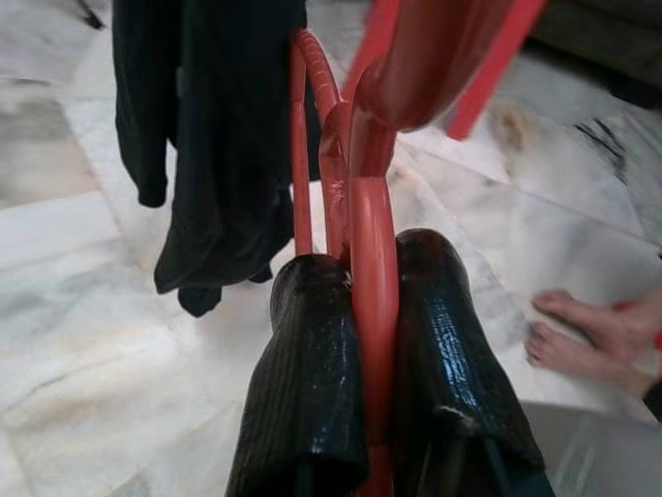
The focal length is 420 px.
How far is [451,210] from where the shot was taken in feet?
3.13

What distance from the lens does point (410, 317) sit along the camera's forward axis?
0.215 ft

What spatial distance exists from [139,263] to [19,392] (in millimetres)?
259

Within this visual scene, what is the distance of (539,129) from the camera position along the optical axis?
1.12 metres

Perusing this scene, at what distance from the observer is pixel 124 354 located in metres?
0.68

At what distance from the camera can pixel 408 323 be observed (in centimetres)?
6.5

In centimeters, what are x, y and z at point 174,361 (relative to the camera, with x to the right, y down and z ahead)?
(-27.6, 19.4, 70.3)

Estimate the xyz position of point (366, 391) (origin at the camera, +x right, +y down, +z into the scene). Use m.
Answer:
(0.005, 0.022, 0.064)

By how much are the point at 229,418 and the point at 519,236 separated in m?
0.73

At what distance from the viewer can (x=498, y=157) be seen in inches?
41.26

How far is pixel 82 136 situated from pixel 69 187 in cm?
11.9

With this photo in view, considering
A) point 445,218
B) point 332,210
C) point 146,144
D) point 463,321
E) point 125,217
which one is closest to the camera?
point 463,321

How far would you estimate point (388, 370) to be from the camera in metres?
0.07

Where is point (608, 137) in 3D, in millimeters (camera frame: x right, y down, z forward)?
(755, -307, 1164)

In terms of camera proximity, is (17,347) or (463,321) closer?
(463,321)

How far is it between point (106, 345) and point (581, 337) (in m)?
0.93

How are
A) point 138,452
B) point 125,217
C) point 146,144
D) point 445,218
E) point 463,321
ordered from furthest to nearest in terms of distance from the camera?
1. point 445,218
2. point 125,217
3. point 138,452
4. point 146,144
5. point 463,321

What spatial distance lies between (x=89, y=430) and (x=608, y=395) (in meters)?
0.98

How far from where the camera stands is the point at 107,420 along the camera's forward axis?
641 mm

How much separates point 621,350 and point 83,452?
3.241ft

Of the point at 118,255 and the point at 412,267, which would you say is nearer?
the point at 412,267

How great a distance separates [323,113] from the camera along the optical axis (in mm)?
125
